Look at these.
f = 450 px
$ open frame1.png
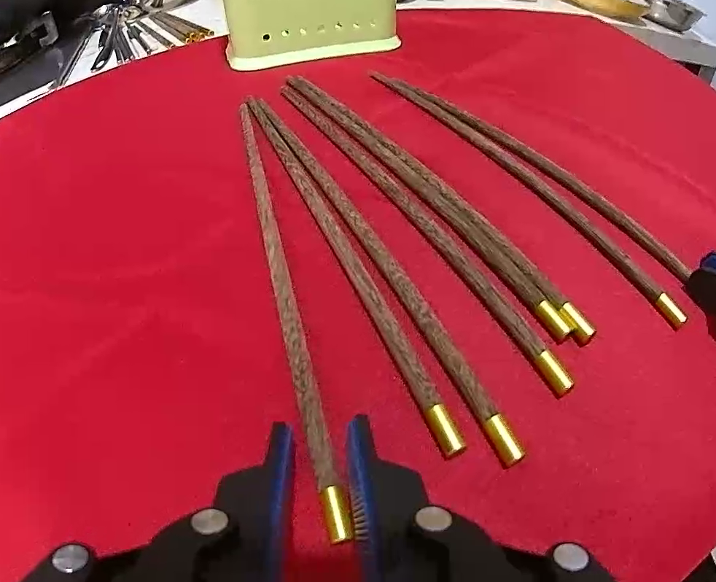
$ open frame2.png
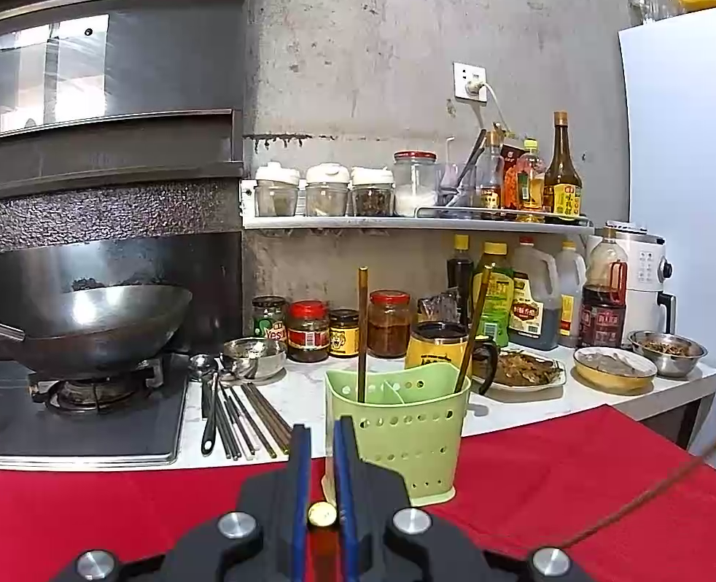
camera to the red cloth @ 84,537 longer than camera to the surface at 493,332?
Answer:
no
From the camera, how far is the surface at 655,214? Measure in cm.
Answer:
Around 105.2 cm.
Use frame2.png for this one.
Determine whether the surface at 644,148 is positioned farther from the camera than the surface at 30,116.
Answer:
yes
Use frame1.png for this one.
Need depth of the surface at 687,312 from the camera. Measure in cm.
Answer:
I'd estimate 16.0 cm.
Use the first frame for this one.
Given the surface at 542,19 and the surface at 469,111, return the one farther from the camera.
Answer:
The surface at 542,19 is further.
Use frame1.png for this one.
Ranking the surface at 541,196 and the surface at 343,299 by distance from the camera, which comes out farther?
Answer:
The surface at 541,196 is deeper.
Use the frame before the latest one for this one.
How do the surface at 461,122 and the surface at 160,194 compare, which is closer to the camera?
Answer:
The surface at 160,194 sits closer.
